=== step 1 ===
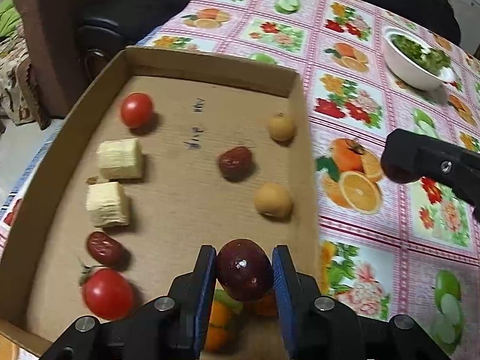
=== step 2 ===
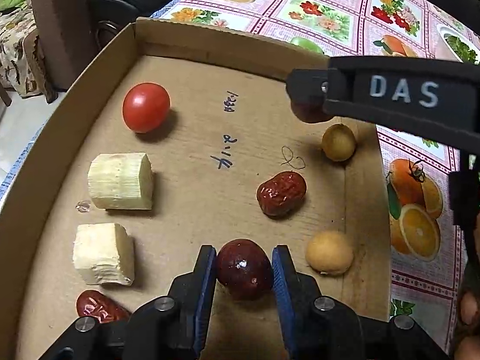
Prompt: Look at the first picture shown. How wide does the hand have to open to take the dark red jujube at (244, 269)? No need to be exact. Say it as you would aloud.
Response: One inch.

